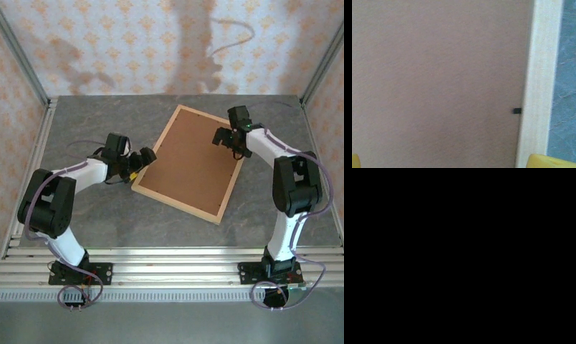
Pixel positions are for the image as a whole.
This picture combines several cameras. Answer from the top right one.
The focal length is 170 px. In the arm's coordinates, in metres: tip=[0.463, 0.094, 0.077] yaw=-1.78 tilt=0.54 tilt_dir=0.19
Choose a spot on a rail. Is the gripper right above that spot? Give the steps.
Rail: pixel (538, 106)
Where the gripper would land: (458, 141)
Gap right in the image ≈ 0.067 m
Gap up in the image ≈ 0.032 m
Image right, in the arm's axes = (cos(yaw), sin(yaw)) = (cos(-1.78), sin(-1.78)) = (-0.208, -0.978)
Image up, in the arm's axes = (-sin(yaw), cos(yaw)) = (0.978, -0.208)
Move = gap right · image right + gap up · image up = 0.067 · (-0.208, -0.978) + 0.032 · (0.978, -0.208) = (0.017, -0.072) m
Target = tip + move = (0.463, 0.094) + (0.017, -0.072) = (0.480, 0.022) m
Length of the move = √(0.017² + (-0.072)²) = 0.074 m
Lined up (within 0.02 m)? 0.074 ≥ 0.02, so no
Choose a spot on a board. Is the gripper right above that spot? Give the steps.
Board: pixel (425, 93)
Where the gripper would land: (458, 141)
Gap right in the image ≈ -0.031 m
Gap up in the image ≈ 0.044 m
Image right, in the arm's axes = (cos(yaw), sin(yaw)) = (cos(-1.78), sin(-1.78)) = (-0.208, -0.978)
Image up, in the arm's axes = (-sin(yaw), cos(yaw)) = (0.978, -0.208)
Move = gap right · image right + gap up · image up = -0.031 · (-0.208, -0.978) + 0.044 · (0.978, -0.208) = (0.049, 0.021) m
Target = tip + move = (0.463, 0.094) + (0.049, 0.021) = (0.512, 0.115) m
Length of the move = √(0.049² + 0.021²) = 0.053 m
Lined up (within 0.02 m)? 0.053 ≥ 0.02, so no
